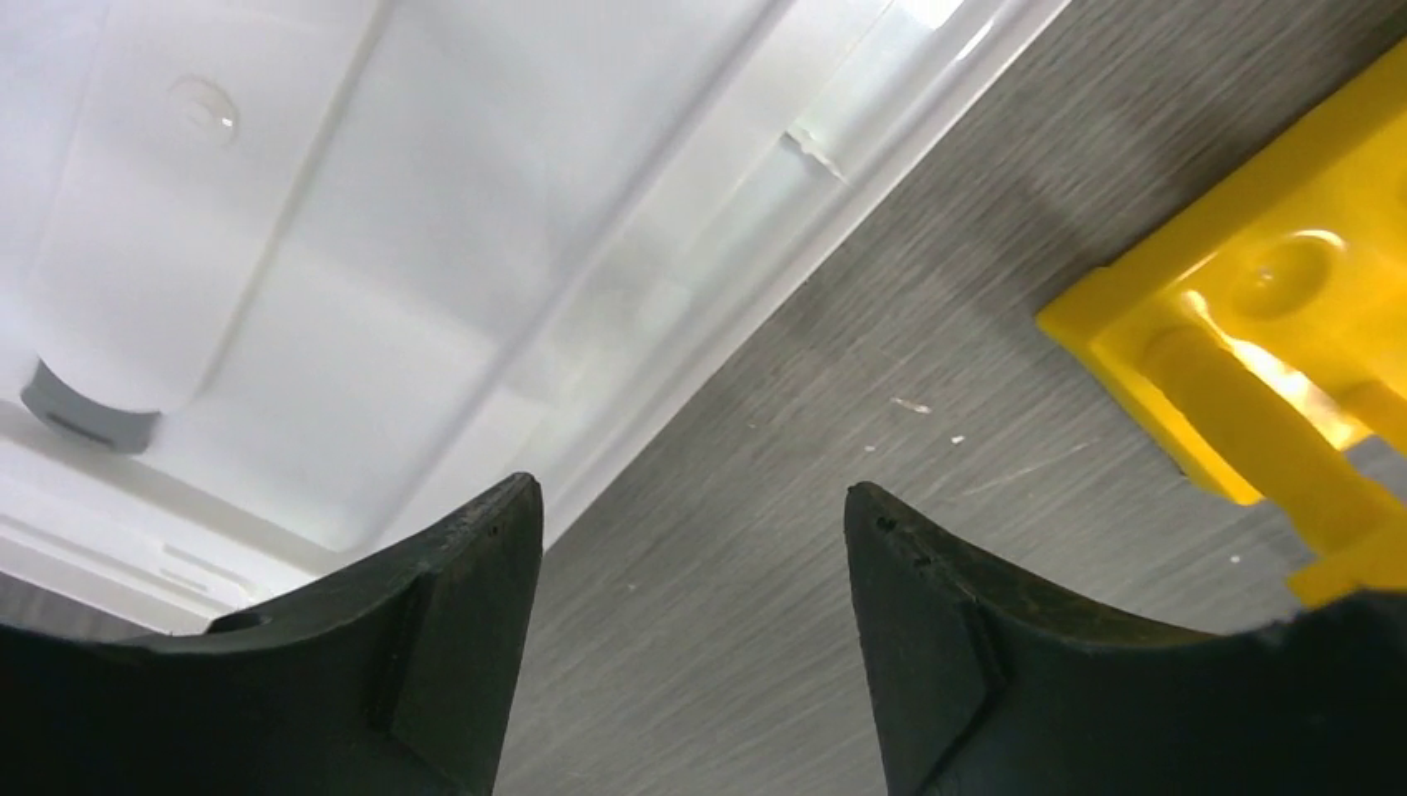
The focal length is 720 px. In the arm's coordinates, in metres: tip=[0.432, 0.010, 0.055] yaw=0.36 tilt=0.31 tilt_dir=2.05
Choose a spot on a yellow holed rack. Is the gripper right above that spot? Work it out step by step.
Yellow holed rack: at (1238, 327)
Spot straight below the gripper: (698, 398)
Error right in the image ≈ 0.115 m
Error up in the image ≈ 0.028 m
Image right, in the arm's axes = (cos(yaw), sin(yaw)) = (cos(0.36), sin(0.36)) = (0.936, 0.352)
Image up, in the arm's axes = (-sin(yaw), cos(yaw)) = (-0.352, 0.936)
Move = error right * image right + error up * image up = 0.115 * (0.936, 0.352) + 0.028 * (-0.352, 0.936) = (0.098, 0.067) m
Target = tip + move = (0.432, 0.010) + (0.098, 0.067) = (0.530, 0.077) m
Length of the move = sqrt(0.098^2 + 0.067^2) = 0.119 m
Lined up (within 0.02 m)? 0.119 >= 0.02, so no
